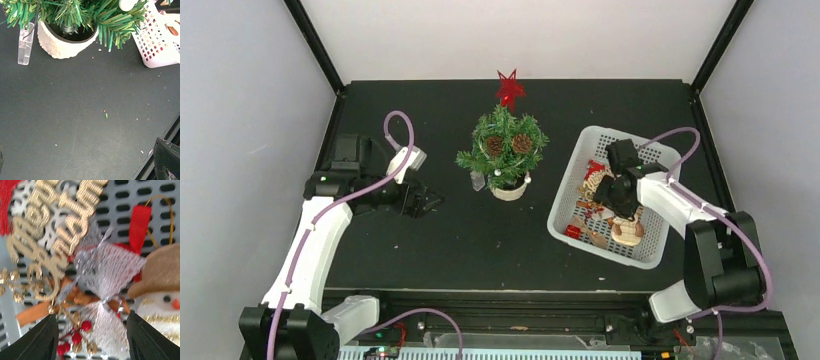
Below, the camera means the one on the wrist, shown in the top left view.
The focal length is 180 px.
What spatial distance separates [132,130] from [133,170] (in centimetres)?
7.3

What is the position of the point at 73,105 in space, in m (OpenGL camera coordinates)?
(-0.031, -0.027, -0.312)

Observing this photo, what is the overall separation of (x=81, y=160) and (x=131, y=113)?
0.138 m

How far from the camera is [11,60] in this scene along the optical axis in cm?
28.9

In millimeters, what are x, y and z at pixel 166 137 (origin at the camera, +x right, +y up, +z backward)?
(162, -102, -383)

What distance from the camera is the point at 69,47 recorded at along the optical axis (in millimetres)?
277

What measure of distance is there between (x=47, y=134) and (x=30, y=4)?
19.2 cm

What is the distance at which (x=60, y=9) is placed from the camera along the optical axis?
6.14 inches

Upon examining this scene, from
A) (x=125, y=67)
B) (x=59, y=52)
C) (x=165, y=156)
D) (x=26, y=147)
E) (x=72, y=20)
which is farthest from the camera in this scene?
(x=125, y=67)

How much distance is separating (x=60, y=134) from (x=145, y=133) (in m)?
0.175

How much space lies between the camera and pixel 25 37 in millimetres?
231

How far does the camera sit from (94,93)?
338 millimetres

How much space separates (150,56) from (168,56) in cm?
5.4

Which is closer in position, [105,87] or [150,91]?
[105,87]

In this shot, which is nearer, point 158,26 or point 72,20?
point 72,20

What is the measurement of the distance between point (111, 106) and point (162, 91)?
145 mm

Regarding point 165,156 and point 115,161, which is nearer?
point 165,156

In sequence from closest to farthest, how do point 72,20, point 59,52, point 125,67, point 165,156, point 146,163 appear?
point 165,156, point 72,20, point 59,52, point 146,163, point 125,67

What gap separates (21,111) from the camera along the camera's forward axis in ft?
0.894

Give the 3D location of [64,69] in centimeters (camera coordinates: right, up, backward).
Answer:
(-4.8, 3.8, -32.5)

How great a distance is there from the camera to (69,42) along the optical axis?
267 mm

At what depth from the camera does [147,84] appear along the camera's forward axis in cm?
40.2

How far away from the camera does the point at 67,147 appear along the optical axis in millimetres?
287
